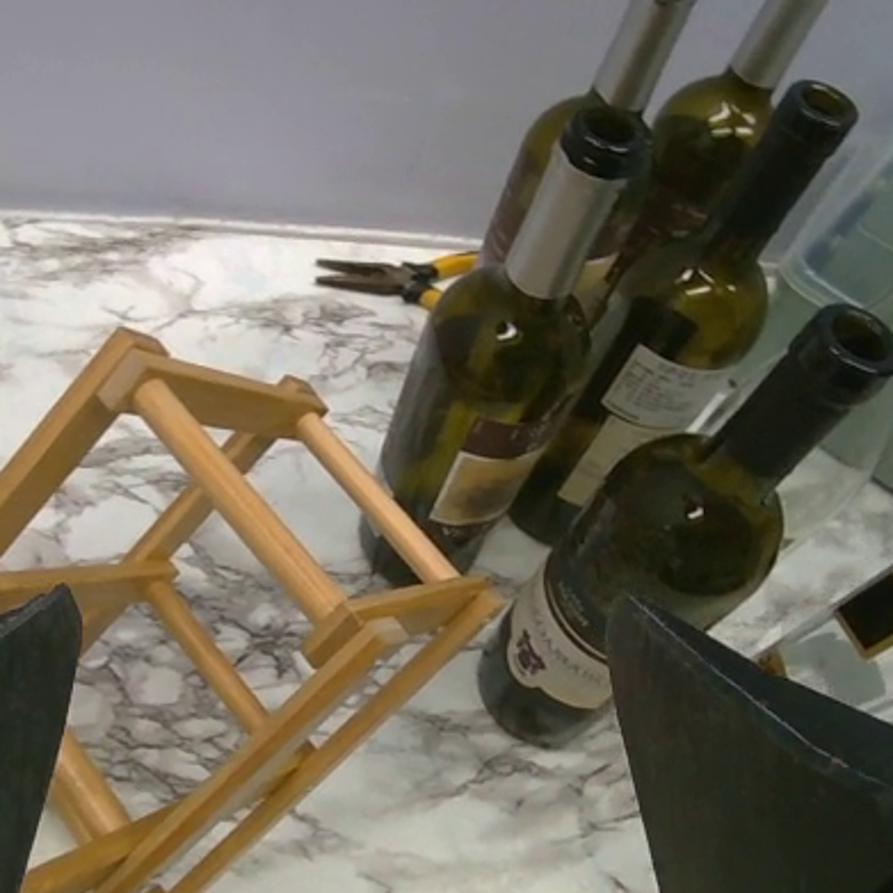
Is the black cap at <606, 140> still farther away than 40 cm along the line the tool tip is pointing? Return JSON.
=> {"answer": false}
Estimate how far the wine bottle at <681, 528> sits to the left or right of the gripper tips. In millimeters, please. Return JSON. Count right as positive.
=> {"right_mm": 118}
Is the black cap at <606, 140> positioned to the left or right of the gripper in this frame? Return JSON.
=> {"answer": "right"}
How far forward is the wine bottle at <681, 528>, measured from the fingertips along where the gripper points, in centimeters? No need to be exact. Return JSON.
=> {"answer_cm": 12}
